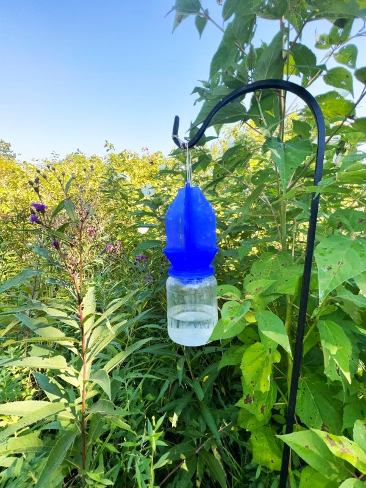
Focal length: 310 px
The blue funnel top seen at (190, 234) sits 22.1 in from the camera.
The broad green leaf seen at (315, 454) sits 18.1 in from the camera.
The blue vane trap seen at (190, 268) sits 22.2 in from the camera.
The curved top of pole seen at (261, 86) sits 20.7 in from the camera.
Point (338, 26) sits 24.7 in from the camera.
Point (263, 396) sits 24.5 in from the camera.
